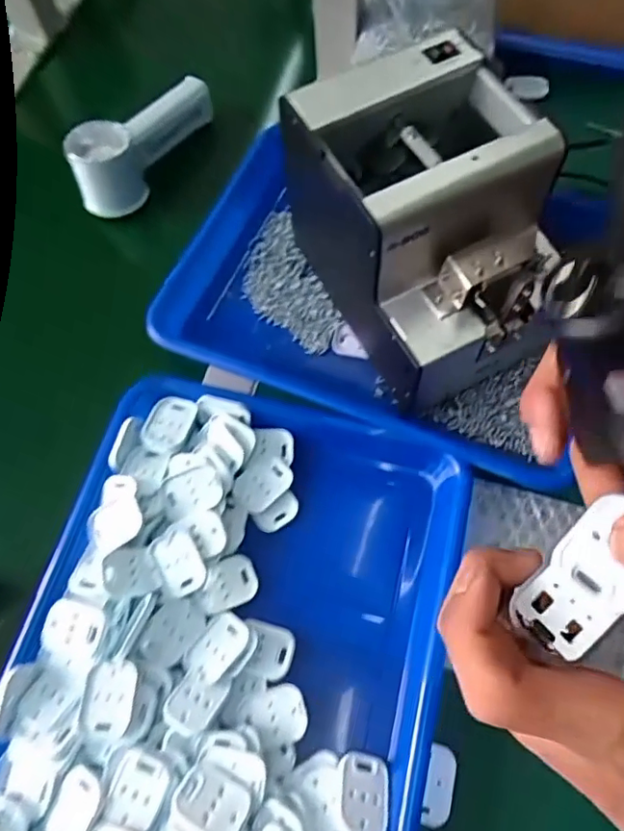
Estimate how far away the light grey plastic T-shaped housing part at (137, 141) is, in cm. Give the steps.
Endpoints: (73, 175), (212, 113)
True size: about 13.5 cm
Apparent size = sqrt((212 - 73)^2 + (175 - 113)^2) = 152 px
Focal length: about 570 px
Distance = focal length * true size / apparent size = 570 * 13.5 / 152 = 50.6 cm
